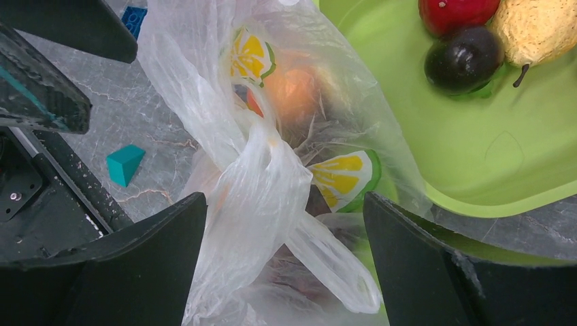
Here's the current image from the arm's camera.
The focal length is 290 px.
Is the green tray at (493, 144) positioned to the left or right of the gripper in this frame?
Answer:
right
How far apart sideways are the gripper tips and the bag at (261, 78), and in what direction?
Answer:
0.6 inches to the left
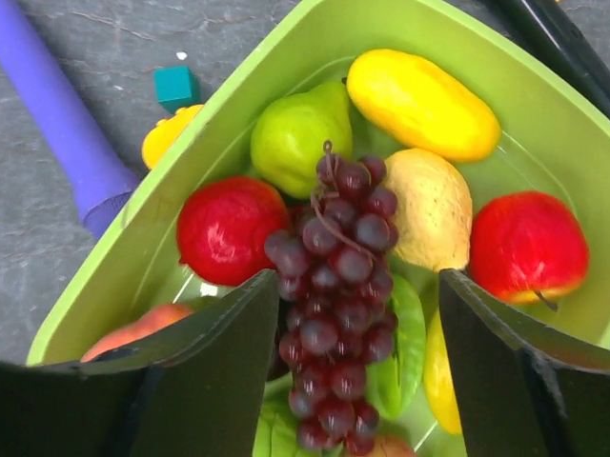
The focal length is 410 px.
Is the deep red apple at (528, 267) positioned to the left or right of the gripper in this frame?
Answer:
right
